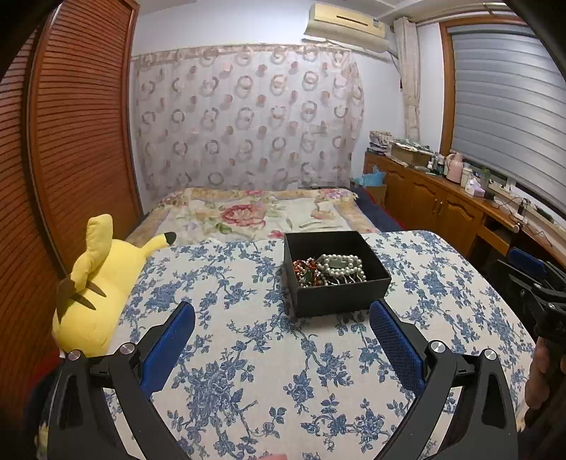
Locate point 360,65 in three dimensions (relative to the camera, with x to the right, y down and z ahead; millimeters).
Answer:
(819, -1849, 1638)

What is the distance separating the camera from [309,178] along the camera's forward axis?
2.215 m

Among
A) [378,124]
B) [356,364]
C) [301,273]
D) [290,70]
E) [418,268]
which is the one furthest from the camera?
[378,124]

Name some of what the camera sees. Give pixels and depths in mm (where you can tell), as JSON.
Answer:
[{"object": "desk", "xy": [248, 372], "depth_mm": 207}, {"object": "pearl hair comb", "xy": [341, 267], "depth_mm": 318}, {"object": "bed", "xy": [255, 212], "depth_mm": 1219}, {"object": "yellow plush toy", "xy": [94, 283]}]

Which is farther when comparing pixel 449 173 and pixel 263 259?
pixel 449 173

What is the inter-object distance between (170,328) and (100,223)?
0.558 metres

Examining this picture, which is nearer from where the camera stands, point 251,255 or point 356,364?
point 356,364

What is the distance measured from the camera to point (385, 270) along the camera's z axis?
0.273 metres

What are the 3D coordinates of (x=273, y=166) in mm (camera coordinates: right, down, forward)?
(-88, -749, 2094)

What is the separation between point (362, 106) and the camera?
6.097 feet

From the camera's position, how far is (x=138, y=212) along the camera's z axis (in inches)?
44.28

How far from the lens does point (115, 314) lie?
0.392 metres

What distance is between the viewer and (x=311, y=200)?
139.2 centimetres

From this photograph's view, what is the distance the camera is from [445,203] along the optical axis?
3.988 feet

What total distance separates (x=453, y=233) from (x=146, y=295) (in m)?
1.647

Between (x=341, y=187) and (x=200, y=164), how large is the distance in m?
1.498

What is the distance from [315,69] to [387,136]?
103.6 cm

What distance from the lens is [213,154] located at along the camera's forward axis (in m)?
1.914
